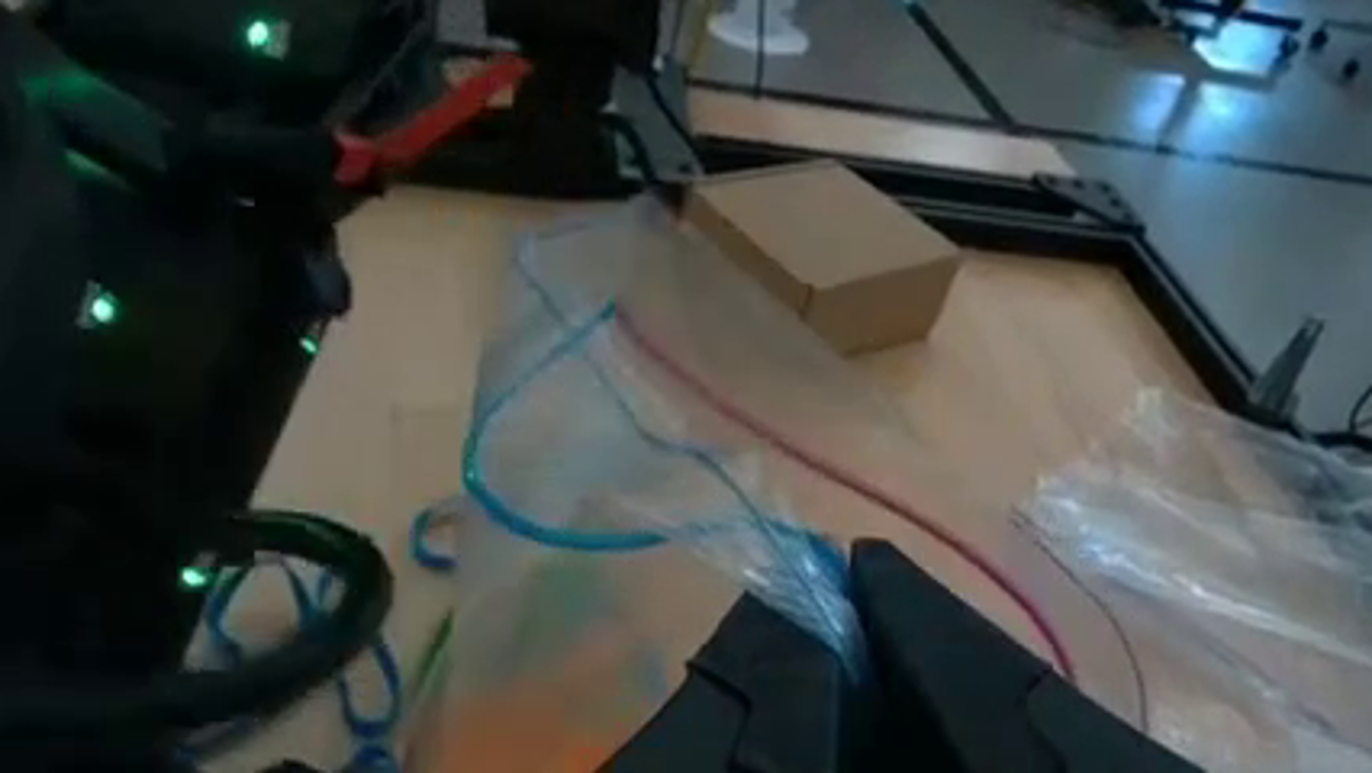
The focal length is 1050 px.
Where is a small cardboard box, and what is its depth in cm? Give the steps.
Pixel: (806, 227)
Endpoints: (732, 175), (931, 324)
Size in pixels = √((931 - 732)² + (324 - 175)²) = 249 px
Physical size ≈ 13.0 cm
Distance from the camera = focal length · physical size / size in pixels = 1050 · 13.0 / 249 = 54.8 cm
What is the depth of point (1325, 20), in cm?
404.2
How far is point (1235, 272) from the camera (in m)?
2.498
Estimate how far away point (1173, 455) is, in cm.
51.5
